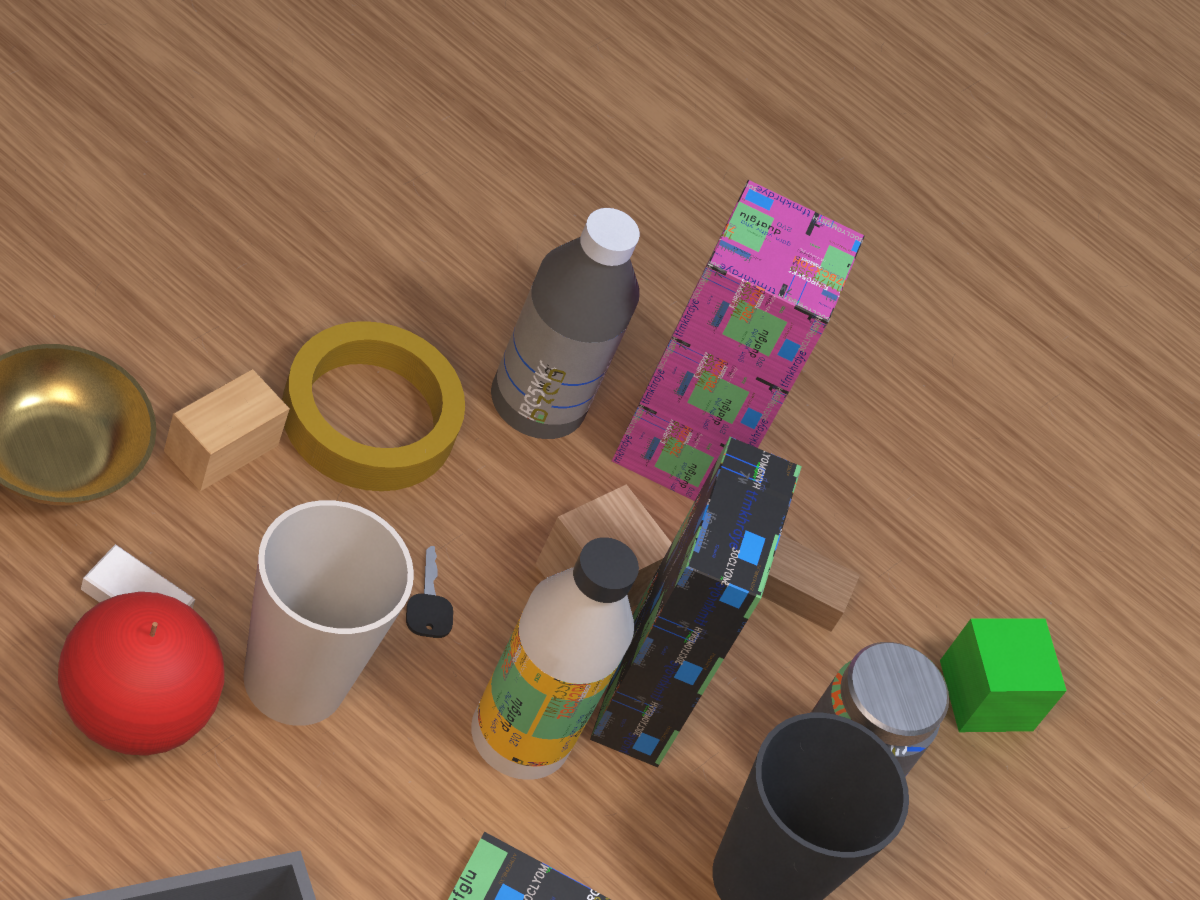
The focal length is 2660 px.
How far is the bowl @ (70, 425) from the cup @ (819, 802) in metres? approx 0.46 m
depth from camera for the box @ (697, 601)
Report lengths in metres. Estimated at 1.32 m.
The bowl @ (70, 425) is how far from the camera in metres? Somewhere near 1.46 m.
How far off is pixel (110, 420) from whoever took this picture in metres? Close to 1.47 m.
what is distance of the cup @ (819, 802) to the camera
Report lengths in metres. Its depth is about 1.41 m.
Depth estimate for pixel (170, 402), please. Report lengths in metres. I'd say 1.50 m.
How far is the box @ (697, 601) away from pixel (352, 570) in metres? My estimate is 0.19 m.
